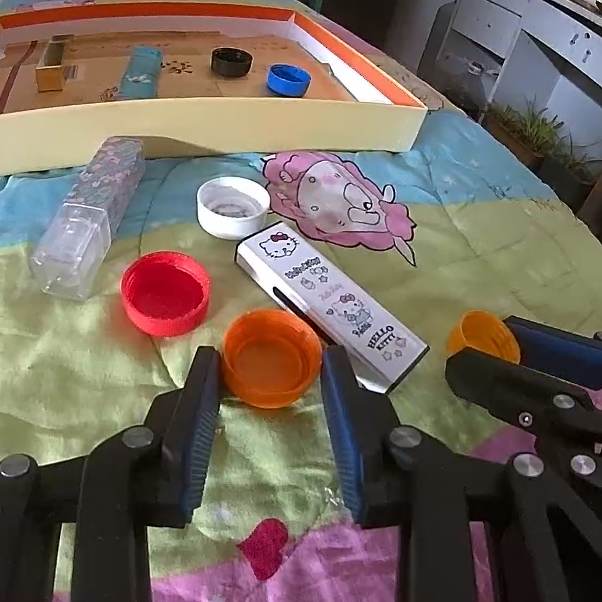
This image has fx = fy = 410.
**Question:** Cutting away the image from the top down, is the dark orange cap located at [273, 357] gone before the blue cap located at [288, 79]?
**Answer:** no

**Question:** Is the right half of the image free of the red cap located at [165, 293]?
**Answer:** yes

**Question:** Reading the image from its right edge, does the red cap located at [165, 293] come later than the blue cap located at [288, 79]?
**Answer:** yes

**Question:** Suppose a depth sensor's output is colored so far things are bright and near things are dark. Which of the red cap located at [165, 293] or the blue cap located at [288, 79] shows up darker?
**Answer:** the red cap

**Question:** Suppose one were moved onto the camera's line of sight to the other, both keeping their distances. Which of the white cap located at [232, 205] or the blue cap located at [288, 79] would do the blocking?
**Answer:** the white cap

